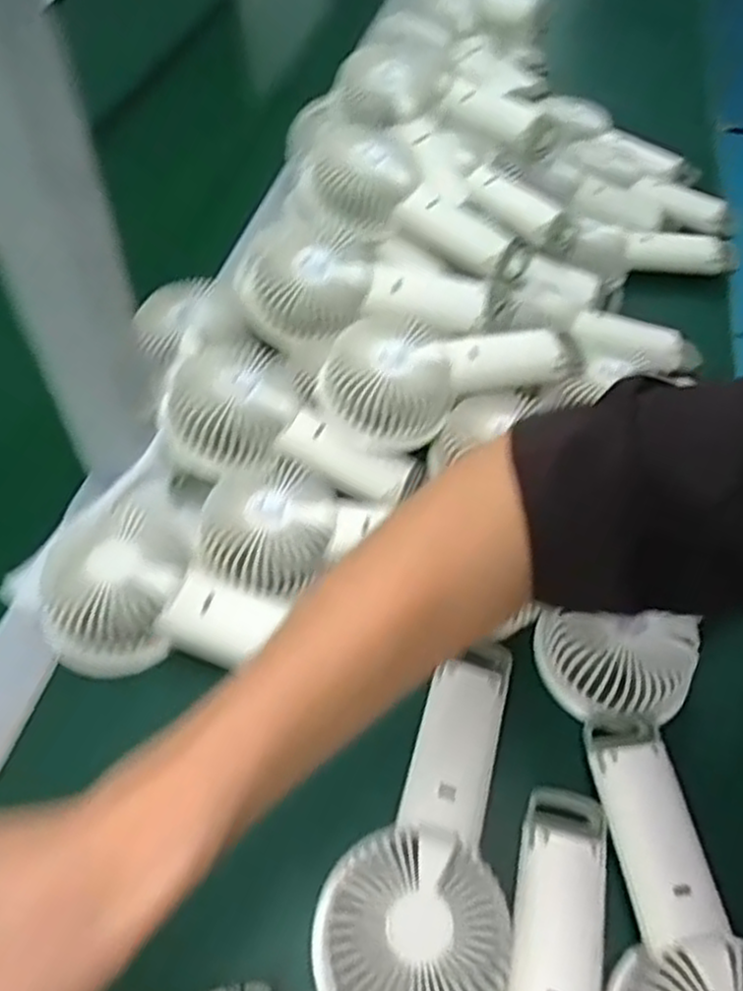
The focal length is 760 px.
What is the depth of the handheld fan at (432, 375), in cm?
50.6
